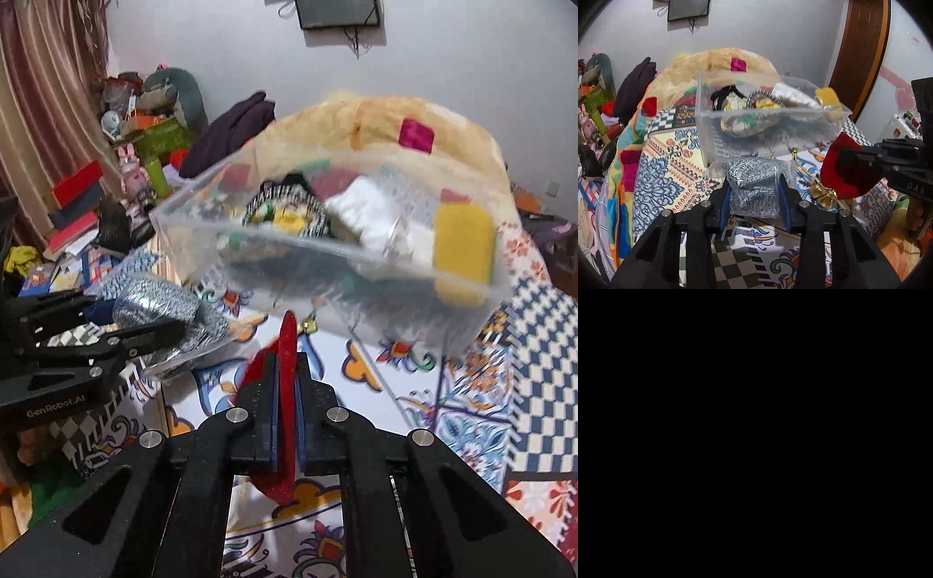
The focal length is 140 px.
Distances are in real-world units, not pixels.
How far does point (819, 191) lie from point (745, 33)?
1.568 m

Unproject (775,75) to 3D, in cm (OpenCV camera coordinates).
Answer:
(4.4, -15.3, 27.8)

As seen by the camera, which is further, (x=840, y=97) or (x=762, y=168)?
(x=840, y=97)

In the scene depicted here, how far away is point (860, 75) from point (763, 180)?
2114 mm

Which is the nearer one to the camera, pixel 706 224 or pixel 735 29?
pixel 706 224

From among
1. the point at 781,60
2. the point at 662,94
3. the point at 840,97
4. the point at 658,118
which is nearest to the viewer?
the point at 658,118

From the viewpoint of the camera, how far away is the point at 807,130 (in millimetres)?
194

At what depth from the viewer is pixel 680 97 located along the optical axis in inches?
18.12

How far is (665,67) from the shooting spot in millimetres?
1029

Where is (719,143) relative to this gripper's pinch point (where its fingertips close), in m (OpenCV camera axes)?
(-0.041, -0.035, 0.022)

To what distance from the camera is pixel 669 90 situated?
1.537 feet

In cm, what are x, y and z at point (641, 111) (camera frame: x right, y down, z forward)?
(-46.5, -12.7, 39.9)

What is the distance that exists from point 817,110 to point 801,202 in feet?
0.439

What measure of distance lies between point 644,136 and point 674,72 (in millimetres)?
483

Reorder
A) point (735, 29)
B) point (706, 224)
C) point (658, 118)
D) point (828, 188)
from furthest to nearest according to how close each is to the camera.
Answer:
point (735, 29) > point (658, 118) > point (828, 188) > point (706, 224)

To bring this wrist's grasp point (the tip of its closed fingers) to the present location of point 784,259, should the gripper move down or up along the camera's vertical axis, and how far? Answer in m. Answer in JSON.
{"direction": "down", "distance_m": 0.079}

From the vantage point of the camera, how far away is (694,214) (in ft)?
0.214

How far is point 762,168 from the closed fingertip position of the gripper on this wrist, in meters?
0.026

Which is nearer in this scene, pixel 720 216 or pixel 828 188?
pixel 720 216

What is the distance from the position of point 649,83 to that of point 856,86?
225.3cm

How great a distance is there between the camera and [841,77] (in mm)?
1643

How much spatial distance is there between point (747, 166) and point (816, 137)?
0.161 metres

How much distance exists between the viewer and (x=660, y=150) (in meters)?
0.169

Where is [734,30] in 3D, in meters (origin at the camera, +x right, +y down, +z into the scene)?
(-0.221, -1.166, 1.041)

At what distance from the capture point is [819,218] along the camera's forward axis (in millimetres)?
62

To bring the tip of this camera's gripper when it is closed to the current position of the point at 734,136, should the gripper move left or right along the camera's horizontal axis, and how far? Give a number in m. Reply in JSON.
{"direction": "left", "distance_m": 0.024}

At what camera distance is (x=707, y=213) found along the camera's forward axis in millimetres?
70
